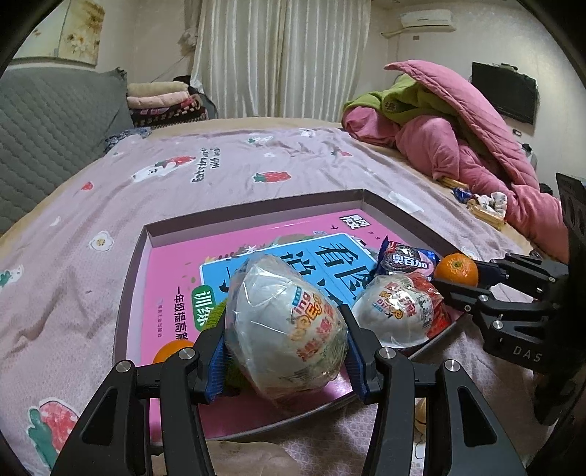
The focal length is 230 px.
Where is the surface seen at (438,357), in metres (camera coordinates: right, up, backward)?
(0.115, -0.082, -0.132)

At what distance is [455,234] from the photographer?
28.4 centimetres

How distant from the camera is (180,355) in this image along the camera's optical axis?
0.07m

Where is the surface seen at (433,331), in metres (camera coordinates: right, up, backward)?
(0.091, -0.051, -0.116)

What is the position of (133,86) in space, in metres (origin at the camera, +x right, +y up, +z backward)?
(-1.186, 1.246, -1.052)

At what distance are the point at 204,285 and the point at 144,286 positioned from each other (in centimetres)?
6.2

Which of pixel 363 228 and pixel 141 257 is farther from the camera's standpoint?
pixel 363 228

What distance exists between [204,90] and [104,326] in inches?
105.46

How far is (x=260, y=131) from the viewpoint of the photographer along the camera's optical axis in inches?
29.41

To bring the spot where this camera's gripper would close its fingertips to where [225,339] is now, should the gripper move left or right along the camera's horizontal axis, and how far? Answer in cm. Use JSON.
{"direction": "left", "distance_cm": 2.5}

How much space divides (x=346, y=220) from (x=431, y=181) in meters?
0.43

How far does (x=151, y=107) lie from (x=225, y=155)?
55.50 inches

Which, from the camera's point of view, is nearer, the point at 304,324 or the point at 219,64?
the point at 304,324

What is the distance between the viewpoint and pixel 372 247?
0.24 meters

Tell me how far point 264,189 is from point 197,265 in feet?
0.66

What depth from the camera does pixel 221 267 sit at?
211 millimetres

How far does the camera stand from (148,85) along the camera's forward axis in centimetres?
112.2

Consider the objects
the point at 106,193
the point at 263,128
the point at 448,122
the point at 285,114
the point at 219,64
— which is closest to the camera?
the point at 106,193

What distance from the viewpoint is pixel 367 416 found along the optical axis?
0.340 ft

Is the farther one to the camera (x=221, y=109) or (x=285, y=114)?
(x=285, y=114)

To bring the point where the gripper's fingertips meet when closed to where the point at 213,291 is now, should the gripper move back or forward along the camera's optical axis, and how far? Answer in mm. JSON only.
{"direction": "forward", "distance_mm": 55}

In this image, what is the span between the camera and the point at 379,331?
0.365 feet

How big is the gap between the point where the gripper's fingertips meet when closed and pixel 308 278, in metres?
0.07

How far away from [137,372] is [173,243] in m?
0.20

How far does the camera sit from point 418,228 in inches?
9.40

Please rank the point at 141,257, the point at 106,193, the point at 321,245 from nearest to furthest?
the point at 141,257
the point at 321,245
the point at 106,193

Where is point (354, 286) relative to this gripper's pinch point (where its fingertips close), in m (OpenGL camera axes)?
(0.057, 0.003, -0.061)
